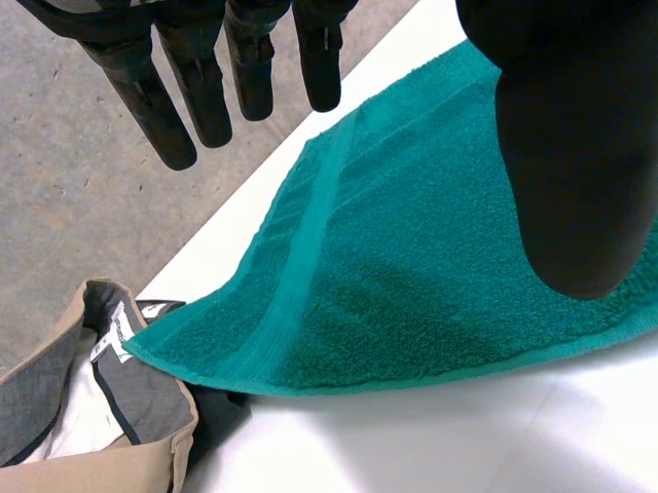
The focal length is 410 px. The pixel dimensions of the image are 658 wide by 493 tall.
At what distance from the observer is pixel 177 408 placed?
242mm

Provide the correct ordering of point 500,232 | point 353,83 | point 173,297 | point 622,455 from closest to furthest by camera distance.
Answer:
point 622,455 < point 500,232 < point 173,297 < point 353,83

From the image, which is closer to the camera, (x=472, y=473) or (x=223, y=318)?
(x=472, y=473)

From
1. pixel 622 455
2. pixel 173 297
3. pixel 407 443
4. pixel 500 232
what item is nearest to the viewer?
pixel 622 455

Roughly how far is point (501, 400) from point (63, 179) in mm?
555

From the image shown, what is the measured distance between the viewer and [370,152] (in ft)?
1.29

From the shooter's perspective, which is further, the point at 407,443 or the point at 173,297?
the point at 173,297

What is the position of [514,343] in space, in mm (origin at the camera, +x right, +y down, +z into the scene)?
(83, 42, 181)

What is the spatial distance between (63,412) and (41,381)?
29 mm

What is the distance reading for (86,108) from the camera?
506 millimetres

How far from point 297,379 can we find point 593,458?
0.14 meters

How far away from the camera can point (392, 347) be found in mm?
218

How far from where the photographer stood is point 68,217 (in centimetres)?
51.9

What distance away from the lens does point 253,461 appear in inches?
8.76

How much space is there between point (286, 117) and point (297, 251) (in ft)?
1.22

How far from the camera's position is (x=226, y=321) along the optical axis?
29.5 centimetres

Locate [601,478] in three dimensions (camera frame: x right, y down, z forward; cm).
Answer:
(9.2, 7.7, 13.5)

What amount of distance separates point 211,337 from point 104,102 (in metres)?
0.40

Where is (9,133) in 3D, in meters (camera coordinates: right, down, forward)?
(-0.377, -0.138, 0.472)

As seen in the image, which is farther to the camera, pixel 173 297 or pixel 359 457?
pixel 173 297

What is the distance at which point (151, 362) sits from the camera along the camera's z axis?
0.26 metres

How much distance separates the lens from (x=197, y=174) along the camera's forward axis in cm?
59.1

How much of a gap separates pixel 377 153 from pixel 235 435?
270 millimetres
